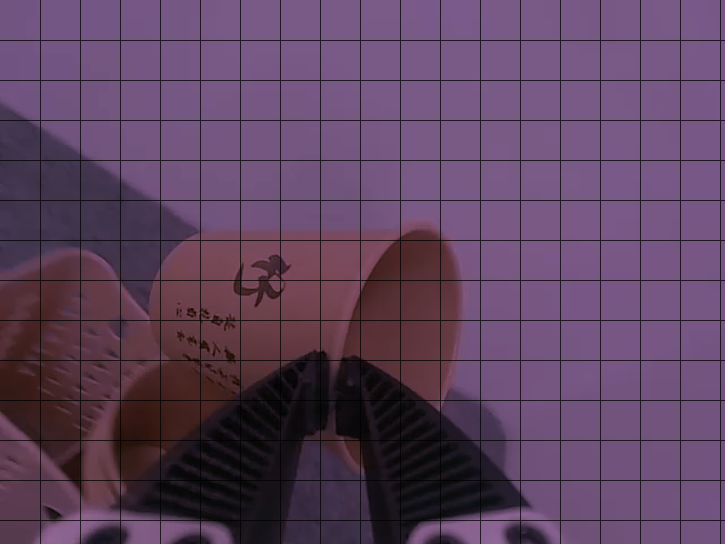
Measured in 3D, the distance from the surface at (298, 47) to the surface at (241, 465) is 358 mm.
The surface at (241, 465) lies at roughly 90 mm from the camera.
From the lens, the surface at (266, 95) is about 414 mm away.
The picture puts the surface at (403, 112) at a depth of 416 mm.
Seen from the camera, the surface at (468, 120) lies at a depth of 417 mm.
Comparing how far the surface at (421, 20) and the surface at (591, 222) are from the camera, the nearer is the surface at (421, 20).
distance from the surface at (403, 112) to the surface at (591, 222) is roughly 193 mm
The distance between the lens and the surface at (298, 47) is 386 mm.
